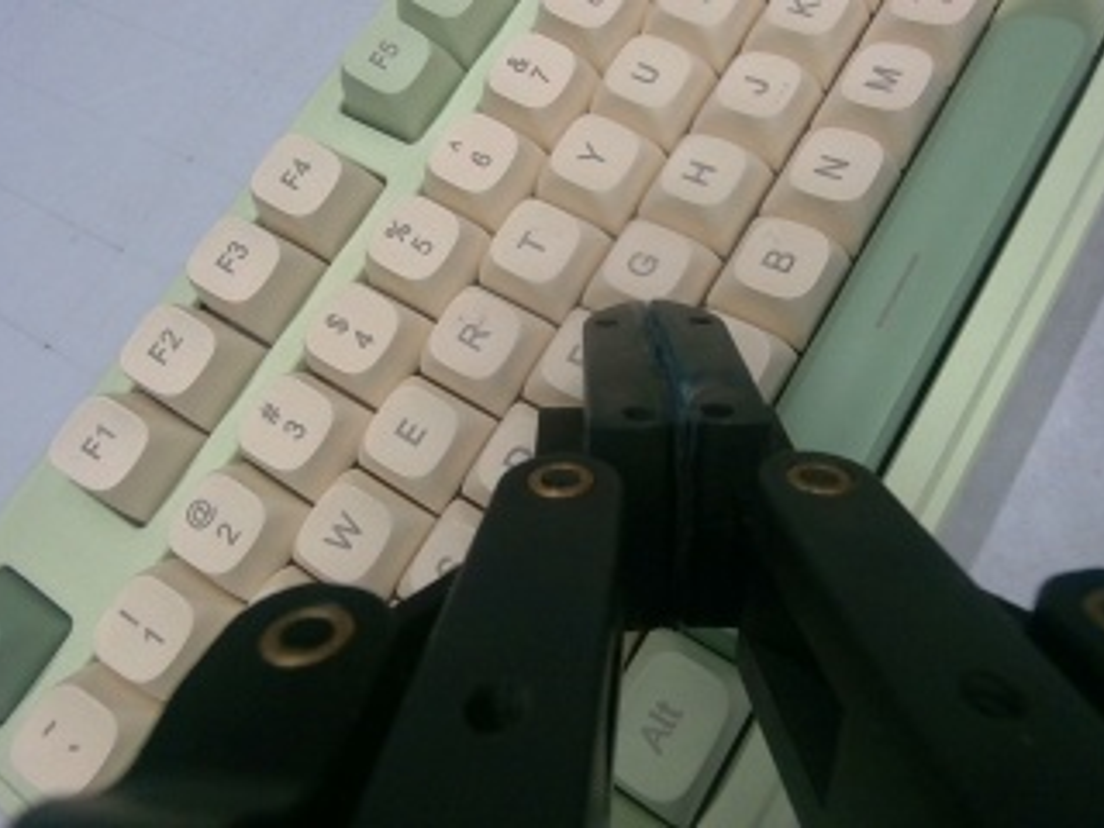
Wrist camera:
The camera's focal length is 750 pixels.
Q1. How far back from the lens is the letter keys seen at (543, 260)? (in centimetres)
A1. 14.5

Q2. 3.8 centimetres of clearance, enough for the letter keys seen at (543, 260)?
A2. yes

